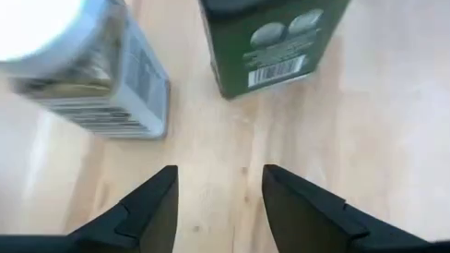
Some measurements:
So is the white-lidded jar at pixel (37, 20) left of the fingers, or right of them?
left

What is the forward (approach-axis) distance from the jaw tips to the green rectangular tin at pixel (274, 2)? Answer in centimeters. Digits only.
1.3

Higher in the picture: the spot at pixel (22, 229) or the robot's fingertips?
the robot's fingertips

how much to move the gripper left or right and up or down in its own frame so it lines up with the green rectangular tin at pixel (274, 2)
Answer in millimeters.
right: 20, then up: 61

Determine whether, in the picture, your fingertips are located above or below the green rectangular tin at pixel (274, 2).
below

